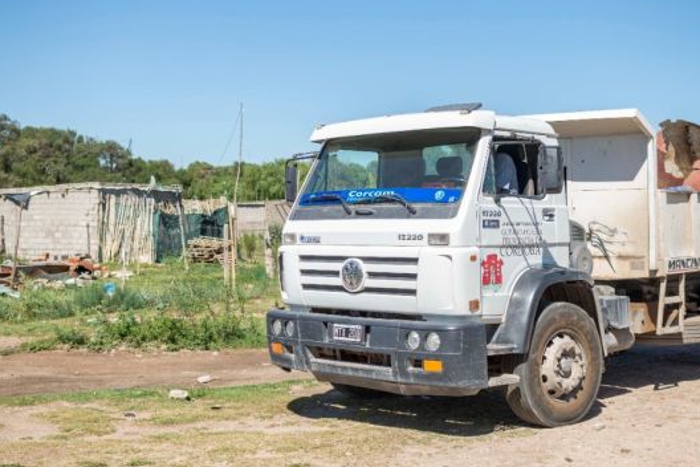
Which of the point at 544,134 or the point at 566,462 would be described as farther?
the point at 544,134

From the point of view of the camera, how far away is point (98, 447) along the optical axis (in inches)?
278

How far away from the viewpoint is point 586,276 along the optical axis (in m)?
8.08

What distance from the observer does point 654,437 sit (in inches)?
291

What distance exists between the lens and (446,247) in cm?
692

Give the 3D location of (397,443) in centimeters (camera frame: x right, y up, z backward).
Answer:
(40, -179, -729)

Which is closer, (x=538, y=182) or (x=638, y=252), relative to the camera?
(x=538, y=182)

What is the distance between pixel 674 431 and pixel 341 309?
10.3ft

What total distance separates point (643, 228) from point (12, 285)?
1570 cm

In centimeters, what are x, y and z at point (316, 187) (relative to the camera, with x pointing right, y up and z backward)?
(-33, 44, -818)

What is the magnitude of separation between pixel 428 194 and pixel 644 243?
3.33m

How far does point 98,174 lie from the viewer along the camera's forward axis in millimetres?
62654

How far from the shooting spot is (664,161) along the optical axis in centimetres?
1036

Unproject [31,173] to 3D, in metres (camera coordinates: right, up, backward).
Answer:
(-23.12, 4.38, -61.18)

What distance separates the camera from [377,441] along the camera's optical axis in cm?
736

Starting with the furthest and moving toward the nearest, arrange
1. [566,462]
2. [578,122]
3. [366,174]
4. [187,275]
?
[187,275], [578,122], [366,174], [566,462]

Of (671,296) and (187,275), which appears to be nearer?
(671,296)

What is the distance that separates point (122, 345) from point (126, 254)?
18.3 metres

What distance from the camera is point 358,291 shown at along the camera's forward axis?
737cm

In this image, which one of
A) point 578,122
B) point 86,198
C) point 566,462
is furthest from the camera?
point 86,198

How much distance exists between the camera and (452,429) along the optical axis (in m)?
7.84

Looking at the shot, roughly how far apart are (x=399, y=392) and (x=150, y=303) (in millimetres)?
10830

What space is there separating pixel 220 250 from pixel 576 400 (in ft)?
77.4
